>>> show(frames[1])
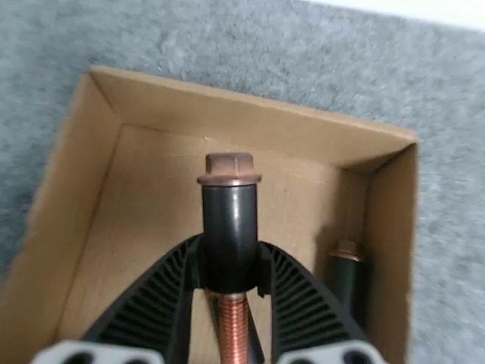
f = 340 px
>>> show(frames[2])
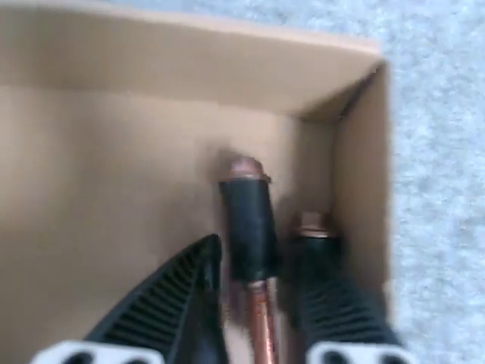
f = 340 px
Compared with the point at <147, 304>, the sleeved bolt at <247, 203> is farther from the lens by 3 centimetres.
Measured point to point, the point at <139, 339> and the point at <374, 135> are 8 centimetres apart.
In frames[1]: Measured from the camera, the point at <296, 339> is 8 centimetres away.
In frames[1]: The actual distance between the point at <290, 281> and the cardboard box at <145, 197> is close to 12 centimetres.
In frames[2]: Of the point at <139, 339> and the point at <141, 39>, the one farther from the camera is the point at <141, 39>.
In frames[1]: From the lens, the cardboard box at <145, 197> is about 19 centimetres away.
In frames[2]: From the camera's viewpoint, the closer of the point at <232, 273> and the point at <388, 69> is the point at <388, 69>.
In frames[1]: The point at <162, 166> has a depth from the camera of 20 centimetres.
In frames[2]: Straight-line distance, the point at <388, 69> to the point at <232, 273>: 8 centimetres.
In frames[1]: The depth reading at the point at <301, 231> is 19 centimetres.
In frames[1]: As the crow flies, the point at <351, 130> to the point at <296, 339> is 10 centimetres.
